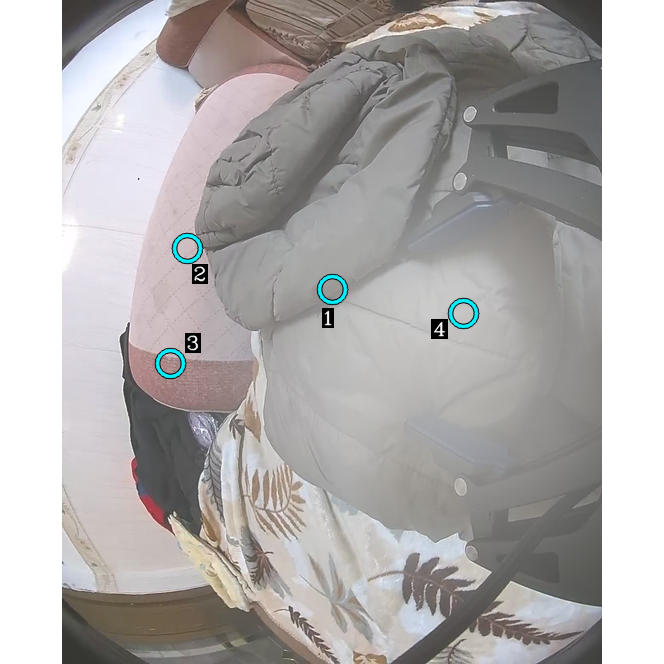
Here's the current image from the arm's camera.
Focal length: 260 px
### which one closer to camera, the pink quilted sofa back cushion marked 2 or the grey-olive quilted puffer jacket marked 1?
The grey-olive quilted puffer jacket is nearer.

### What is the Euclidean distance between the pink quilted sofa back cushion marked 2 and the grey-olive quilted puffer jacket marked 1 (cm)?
31.4 cm

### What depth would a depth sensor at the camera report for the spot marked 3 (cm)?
Approximately 33.2 cm.

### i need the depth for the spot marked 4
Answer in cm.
It's about 9.0 cm away.

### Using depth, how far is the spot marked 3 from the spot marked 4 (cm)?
I get 39.6 cm.

